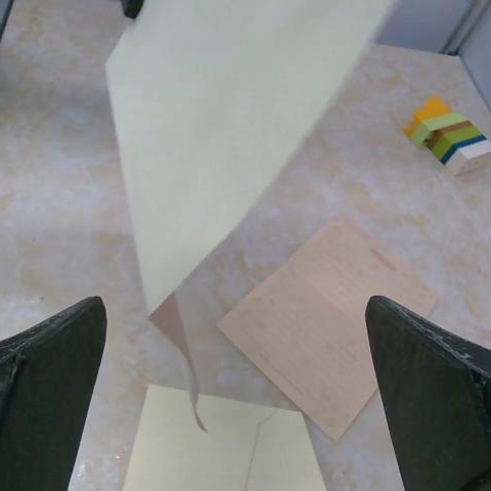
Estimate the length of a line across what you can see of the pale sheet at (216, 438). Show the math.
Actual size ≈ 13.6 cm
Edges: (136, 438), (309, 438)
Size in the image = 309 − 136 = 173 px
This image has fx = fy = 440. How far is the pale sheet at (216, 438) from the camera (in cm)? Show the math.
Depth = focal length × actual size ÷ size in the image = 440 × 13.6 ÷ 173 = 34.6 cm
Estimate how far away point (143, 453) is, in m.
0.327
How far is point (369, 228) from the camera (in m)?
0.499
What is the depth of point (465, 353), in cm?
9.8
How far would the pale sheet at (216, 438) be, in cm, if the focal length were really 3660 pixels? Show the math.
Depth = focal length × actual size ÷ size in the image = 3660 × 13.6 ÷ 173 = 287.7 cm
